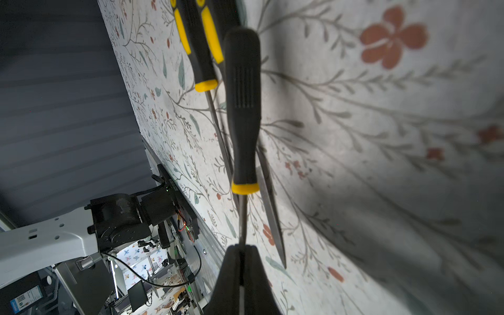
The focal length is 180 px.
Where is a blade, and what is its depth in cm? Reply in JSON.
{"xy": [264, 183], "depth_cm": 11.0}
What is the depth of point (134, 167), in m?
0.619
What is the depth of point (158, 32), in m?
0.176
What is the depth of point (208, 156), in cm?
18.0
